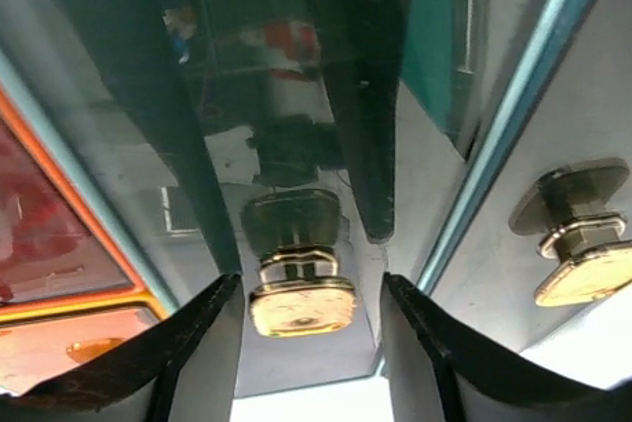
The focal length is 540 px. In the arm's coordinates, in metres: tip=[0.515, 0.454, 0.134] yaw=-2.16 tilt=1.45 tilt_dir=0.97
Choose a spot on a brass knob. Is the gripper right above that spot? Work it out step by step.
Brass knob: pixel (565, 207)
Where the gripper would land: (552, 255)
Gap right in the picture: about -0.001 m
Gap up in the picture: about 0.020 m
Picture right, in the arm's axes = (cos(yaw), sin(yaw)) = (cos(-2.16), sin(-2.16)) = (-0.556, -0.831)
Picture up, in the arm's axes = (-sin(yaw), cos(yaw)) = (0.831, -0.556)
Move = gap right * picture right + gap up * picture up = -0.001 * (-0.556, -0.831) + 0.020 * (0.831, -0.556) = (0.017, -0.010) m
Goal = tip + move = (0.515, 0.454) + (0.017, -0.010) = (0.532, 0.444) m
Length of the move = sqrt(0.017^2 + (-0.010)^2) = 0.01972 m
Lined up (within 0.02 m)? 0.01972 < 0.02, so yes
